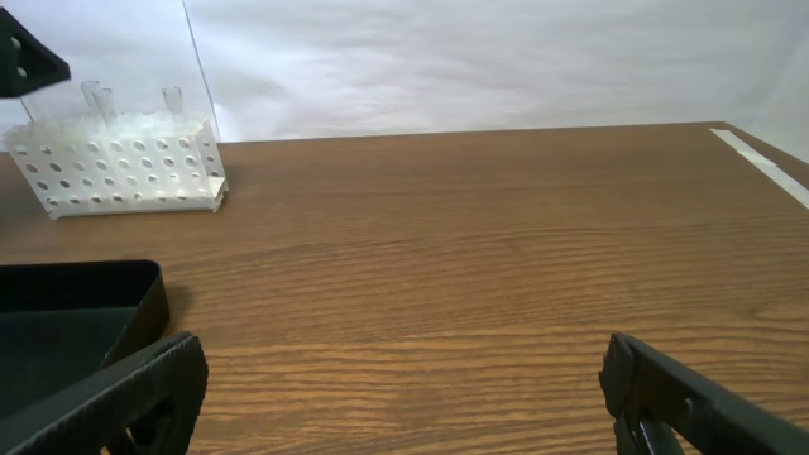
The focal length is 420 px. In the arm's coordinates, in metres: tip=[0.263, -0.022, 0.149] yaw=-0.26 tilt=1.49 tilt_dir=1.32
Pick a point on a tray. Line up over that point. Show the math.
Tray: at (82, 309)
Spot straight below the gripper: below the picture
Error right in the picture ~ -0.262 m
Error up in the picture ~ 0.169 m
Picture right, in the arm's axes = (cos(yaw), sin(yaw)) = (cos(-0.26), sin(-0.26)) = (0.966, -0.257)
Picture up, in the arm's axes = (-sin(yaw), cos(yaw)) = (0.257, 0.966)
Move = error right * picture right + error up * picture up = -0.262 * (0.966, -0.257) + 0.169 * (0.257, 0.966) = (-0.210, 0.231) m
Goal = tip + move = (0.263, -0.022) + (-0.210, 0.231) = (0.053, 0.209) m
Distance to move = sqrt((-0.210)**2 + 0.231**2) = 0.312 m
Lined up to begin with (within 0.02 m)? 0.312 >= 0.02, so no
